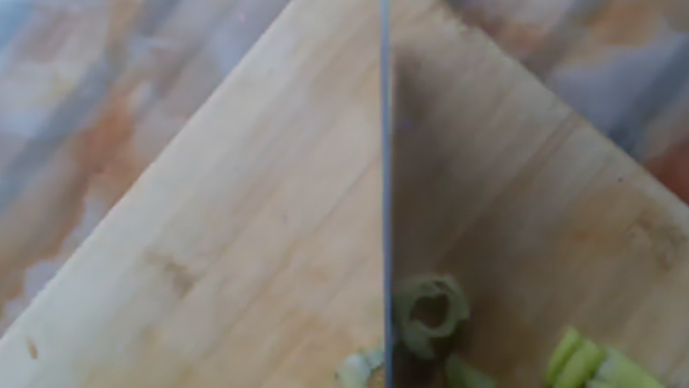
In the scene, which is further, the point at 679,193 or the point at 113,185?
the point at 113,185

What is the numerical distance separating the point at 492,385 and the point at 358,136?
0.095 m

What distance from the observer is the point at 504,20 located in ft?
0.951

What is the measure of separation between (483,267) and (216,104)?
106 mm

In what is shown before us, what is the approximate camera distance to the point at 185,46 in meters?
0.302

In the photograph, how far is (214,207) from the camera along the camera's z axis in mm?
283

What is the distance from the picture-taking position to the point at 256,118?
0.923 feet

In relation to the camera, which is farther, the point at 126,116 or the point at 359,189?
the point at 126,116

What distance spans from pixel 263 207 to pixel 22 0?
0.392 ft

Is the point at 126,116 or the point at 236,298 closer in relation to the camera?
the point at 236,298

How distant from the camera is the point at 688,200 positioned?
28.2 centimetres

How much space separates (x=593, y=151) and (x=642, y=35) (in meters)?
0.050

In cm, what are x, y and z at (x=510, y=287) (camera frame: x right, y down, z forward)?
(5.6, 3.1, 27.2)

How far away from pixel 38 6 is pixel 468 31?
157 millimetres

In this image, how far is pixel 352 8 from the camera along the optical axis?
278 mm

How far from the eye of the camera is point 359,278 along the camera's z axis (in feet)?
0.910

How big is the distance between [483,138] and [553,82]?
0.124ft

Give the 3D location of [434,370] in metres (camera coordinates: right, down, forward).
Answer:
(0.030, 0.060, 0.274)

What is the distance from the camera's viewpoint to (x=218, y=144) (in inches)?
11.13

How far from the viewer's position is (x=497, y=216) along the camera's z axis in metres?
0.273

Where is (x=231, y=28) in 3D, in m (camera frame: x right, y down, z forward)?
(-0.041, -0.060, 0.300)
